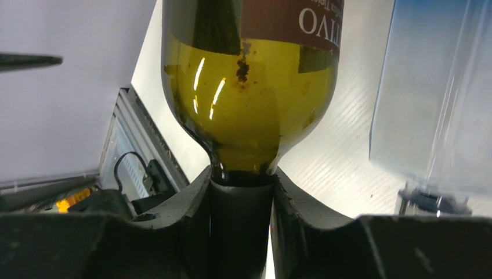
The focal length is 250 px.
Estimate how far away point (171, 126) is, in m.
0.446
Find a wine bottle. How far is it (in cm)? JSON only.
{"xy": [252, 49], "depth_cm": 9.0}
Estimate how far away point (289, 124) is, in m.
0.104
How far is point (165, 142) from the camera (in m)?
0.463
